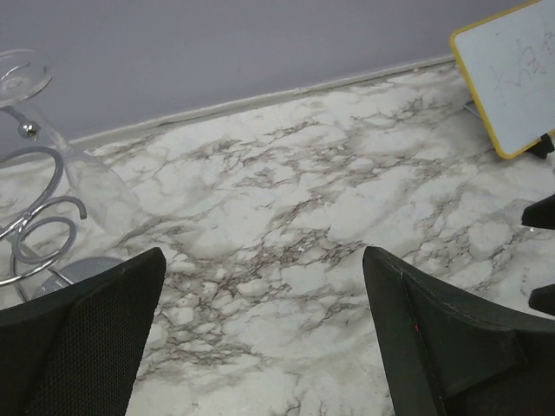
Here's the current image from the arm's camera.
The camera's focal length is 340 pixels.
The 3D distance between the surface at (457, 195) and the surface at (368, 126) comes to 0.19 m.
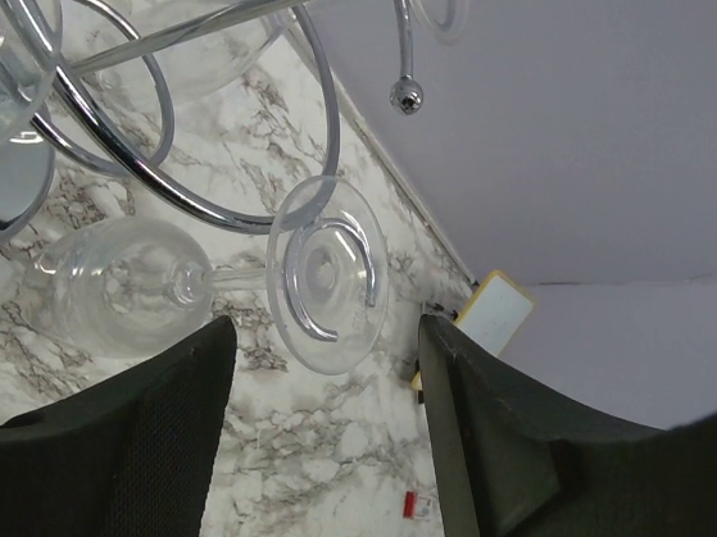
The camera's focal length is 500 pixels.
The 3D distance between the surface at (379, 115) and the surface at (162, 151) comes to 0.37 m.
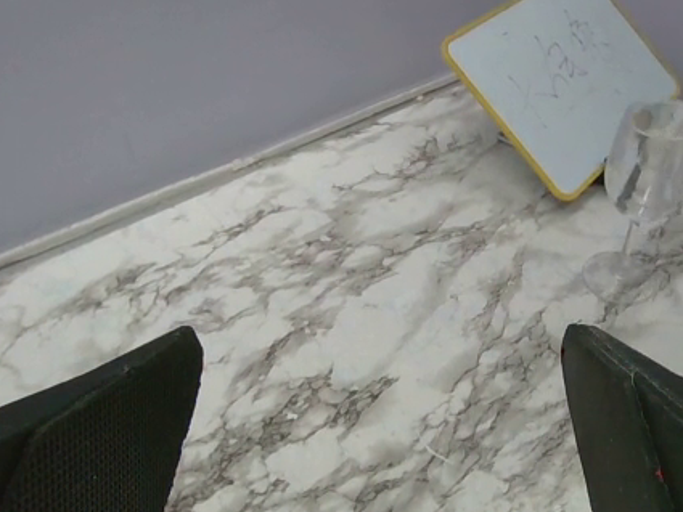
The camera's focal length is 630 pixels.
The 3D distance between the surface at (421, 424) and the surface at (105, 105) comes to 0.44 m.
